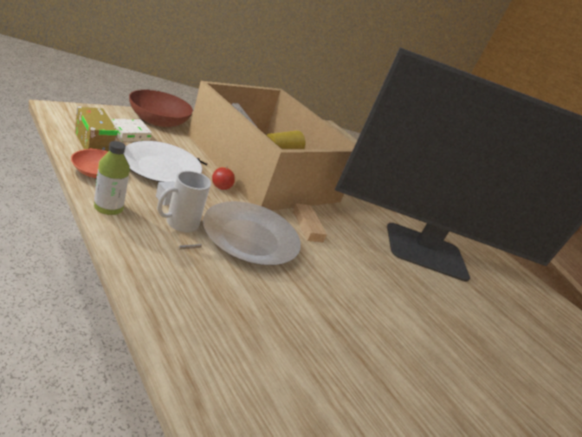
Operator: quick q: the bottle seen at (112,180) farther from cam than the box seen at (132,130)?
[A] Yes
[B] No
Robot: B
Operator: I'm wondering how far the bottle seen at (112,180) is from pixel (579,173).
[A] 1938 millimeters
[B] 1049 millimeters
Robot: B
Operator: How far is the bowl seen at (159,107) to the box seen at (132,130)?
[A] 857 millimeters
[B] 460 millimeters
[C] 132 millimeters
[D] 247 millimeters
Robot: D
